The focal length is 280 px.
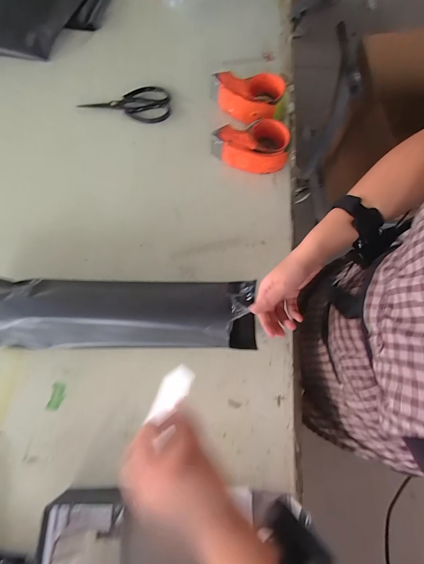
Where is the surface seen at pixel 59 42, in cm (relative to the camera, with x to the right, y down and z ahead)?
(-40.3, -64.0, 72.5)

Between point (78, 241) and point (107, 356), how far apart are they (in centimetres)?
25.4

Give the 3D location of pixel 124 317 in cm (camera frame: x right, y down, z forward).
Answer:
(-13.2, 5.3, 43.3)

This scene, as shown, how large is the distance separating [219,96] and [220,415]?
0.653 meters

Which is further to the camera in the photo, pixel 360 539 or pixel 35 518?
pixel 360 539

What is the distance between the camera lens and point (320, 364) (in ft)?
1.656

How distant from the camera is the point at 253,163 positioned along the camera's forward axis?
56.2 centimetres

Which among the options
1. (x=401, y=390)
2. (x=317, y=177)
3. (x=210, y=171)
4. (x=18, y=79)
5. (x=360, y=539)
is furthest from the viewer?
(x=317, y=177)

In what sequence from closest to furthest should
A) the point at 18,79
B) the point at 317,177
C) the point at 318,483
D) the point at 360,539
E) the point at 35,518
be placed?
the point at 35,518 → the point at 18,79 → the point at 360,539 → the point at 318,483 → the point at 317,177

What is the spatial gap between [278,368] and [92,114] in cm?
67.6

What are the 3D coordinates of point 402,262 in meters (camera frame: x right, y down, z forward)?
(0.202, -0.021, 0.288)

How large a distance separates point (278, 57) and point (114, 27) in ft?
1.454

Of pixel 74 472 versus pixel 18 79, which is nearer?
pixel 74 472

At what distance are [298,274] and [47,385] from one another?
44.3cm

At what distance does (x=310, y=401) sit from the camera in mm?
555

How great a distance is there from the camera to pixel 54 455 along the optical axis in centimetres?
44.8

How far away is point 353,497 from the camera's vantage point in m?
1.009

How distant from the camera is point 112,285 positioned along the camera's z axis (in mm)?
466

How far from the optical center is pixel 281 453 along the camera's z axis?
1.472ft

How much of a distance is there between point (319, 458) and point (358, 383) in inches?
35.55

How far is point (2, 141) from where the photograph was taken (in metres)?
0.689

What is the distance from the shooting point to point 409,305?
10.64 inches

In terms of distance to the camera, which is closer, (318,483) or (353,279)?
(353,279)
